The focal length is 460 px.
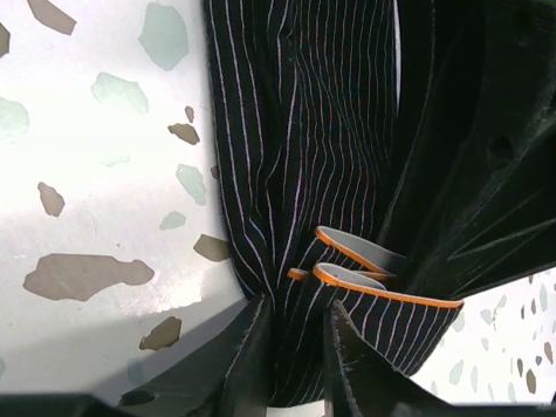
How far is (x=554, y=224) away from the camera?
149mm

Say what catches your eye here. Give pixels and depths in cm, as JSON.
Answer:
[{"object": "orange-and-grey waistband", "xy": [368, 279], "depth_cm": 16.1}, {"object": "striped fabric", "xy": [292, 125], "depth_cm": 16.4}]

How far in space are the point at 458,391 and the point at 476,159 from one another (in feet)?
0.507

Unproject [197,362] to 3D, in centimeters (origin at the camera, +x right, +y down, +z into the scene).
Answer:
(-1.6, 3.1, 9.2)

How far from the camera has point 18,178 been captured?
11.5cm

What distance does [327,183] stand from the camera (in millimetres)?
175

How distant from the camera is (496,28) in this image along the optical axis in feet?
0.347

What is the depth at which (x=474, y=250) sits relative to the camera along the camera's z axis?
5.88 inches

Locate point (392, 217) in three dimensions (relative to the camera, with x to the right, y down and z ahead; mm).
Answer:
(44, 3, 173)

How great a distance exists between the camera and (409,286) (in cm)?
15.6

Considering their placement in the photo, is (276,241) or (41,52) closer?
(41,52)

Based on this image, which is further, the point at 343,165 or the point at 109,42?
the point at 343,165

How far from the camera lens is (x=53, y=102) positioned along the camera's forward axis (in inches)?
4.82

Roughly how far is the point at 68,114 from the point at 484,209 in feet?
0.404

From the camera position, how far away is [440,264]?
148 millimetres

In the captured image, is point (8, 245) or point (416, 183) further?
point (416, 183)

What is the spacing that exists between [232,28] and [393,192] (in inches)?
3.24

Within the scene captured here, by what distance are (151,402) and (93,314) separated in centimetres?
5.7
